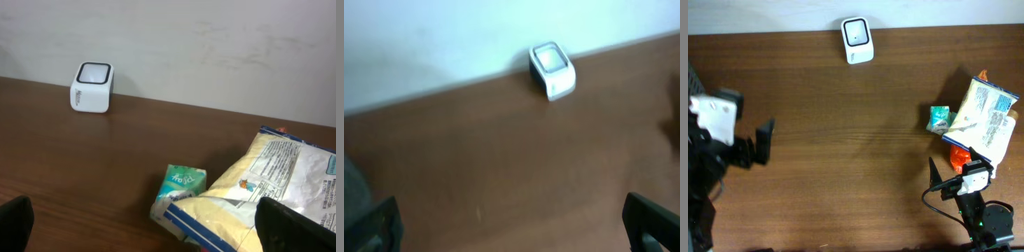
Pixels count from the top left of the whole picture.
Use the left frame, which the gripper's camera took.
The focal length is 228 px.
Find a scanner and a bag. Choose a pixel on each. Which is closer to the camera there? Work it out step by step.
Scanner: at (92, 87), depth: about 51.8 cm
Bag: at (285, 189), depth: about 22.3 cm
Compare the depths: 22.3 < 51.8
Answer: bag
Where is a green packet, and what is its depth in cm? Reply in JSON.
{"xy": [181, 185], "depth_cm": 26.9}
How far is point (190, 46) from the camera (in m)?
0.555
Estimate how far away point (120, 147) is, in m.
0.429
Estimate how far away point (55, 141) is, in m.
0.432
